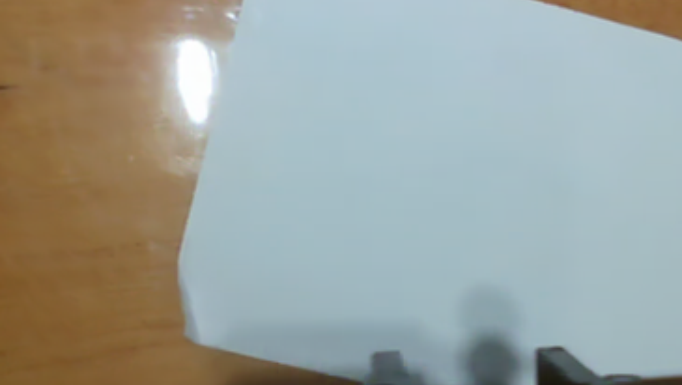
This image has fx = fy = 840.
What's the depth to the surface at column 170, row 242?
41.6 centimeters
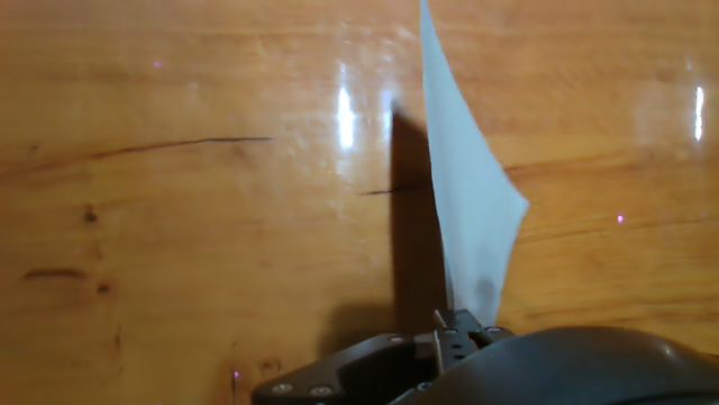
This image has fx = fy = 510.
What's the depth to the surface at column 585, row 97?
51.9 centimeters
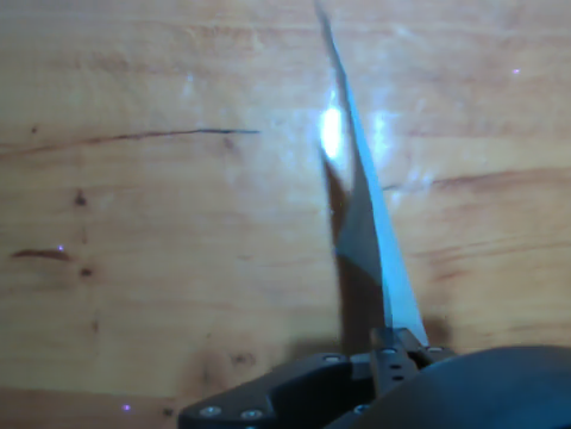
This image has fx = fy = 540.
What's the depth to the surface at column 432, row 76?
53.3 centimeters
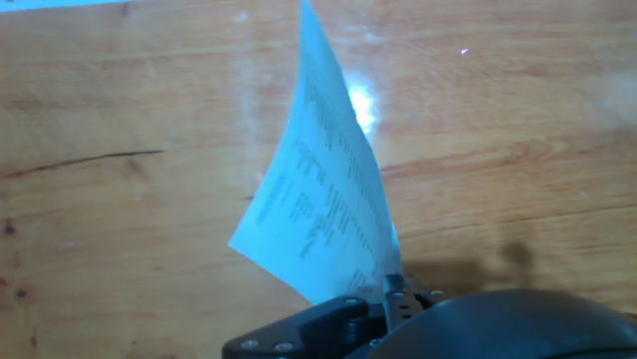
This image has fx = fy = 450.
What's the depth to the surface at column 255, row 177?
49.1 centimeters
